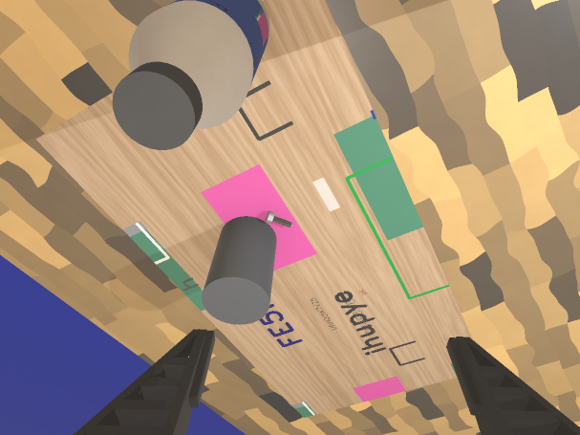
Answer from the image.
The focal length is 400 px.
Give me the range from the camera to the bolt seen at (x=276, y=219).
Approximately 38.3 cm.
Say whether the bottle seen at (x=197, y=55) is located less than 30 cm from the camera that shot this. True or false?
True
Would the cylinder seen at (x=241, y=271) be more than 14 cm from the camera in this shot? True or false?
True
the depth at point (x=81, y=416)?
The camera is 238.7 cm from point (x=81, y=416).
